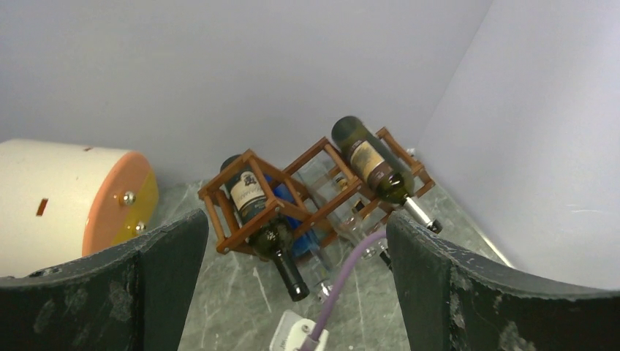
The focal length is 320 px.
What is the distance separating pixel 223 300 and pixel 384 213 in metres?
0.378

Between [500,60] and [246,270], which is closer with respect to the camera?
[246,270]

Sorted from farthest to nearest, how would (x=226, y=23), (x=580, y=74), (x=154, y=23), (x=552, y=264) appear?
(x=552, y=264), (x=580, y=74), (x=226, y=23), (x=154, y=23)

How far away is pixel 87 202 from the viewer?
1.298ft

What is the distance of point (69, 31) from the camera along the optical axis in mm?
489

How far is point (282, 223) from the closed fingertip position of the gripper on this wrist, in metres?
0.381

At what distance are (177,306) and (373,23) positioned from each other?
0.721 m

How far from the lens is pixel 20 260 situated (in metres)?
0.381

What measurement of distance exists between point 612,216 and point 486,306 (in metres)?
0.804

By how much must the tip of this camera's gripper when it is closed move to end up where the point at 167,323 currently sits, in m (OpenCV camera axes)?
(-0.043, 0.033, -0.042)

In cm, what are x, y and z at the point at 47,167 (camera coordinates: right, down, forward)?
(-34.9, -1.4, 41.6)

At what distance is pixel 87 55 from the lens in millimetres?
519

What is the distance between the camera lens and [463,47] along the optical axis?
84.7cm

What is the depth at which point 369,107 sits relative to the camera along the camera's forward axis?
86.2cm

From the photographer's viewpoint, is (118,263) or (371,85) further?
(371,85)

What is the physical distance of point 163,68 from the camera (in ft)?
1.909

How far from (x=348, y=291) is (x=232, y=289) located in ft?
0.768

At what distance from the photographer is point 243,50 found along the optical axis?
61.7 centimetres

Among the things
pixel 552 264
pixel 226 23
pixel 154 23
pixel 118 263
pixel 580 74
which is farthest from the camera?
pixel 552 264

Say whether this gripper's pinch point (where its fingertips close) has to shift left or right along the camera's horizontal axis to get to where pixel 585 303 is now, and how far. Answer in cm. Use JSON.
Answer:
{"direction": "right", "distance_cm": 4.5}

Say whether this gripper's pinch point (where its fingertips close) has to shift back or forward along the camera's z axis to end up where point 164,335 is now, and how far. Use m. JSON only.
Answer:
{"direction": "back", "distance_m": 0.043}

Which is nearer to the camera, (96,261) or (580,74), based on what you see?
(96,261)

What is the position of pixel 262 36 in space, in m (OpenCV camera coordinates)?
(-0.092, -0.275, 0.613)

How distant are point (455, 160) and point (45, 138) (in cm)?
100.2

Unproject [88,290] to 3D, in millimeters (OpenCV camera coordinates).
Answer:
(-49, 25, 69)

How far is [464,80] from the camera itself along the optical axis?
2.882ft

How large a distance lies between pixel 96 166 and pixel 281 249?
29.0 centimetres
